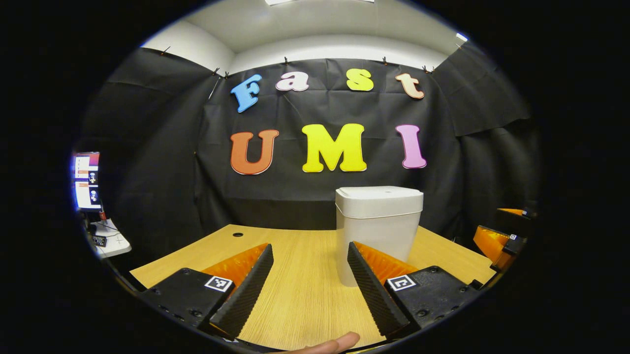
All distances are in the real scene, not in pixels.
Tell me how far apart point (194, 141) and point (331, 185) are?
0.88 meters

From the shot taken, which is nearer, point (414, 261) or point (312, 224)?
point (414, 261)

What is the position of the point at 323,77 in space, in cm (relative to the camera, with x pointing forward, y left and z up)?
(82.2, -6.6, 75.2)

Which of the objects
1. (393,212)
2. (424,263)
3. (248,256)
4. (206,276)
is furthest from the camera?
(424,263)

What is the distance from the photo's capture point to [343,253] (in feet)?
1.05

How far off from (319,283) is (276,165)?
25.85 inches

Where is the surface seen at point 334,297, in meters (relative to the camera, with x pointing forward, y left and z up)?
(0.276, -0.053, -0.325)

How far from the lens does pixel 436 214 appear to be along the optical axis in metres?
0.72

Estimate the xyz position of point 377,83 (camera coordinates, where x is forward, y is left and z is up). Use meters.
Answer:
(0.799, -0.432, 0.726)

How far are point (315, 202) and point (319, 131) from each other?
16.88 inches

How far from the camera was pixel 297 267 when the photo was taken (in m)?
0.42

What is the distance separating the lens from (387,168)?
2.542 ft

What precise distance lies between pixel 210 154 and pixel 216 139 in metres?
0.11

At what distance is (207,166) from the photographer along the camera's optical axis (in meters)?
0.77

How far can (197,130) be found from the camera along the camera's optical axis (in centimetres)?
74.9

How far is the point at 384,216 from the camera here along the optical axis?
0.28m

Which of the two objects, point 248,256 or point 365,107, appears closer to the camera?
point 248,256

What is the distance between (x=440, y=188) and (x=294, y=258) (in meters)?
0.90

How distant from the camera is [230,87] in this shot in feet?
2.75

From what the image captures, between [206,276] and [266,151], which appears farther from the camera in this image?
[266,151]

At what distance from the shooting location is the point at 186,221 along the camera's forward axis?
671mm

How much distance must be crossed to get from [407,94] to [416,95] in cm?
7.4

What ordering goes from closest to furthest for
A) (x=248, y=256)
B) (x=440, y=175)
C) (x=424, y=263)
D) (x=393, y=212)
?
1. (x=248, y=256)
2. (x=393, y=212)
3. (x=424, y=263)
4. (x=440, y=175)
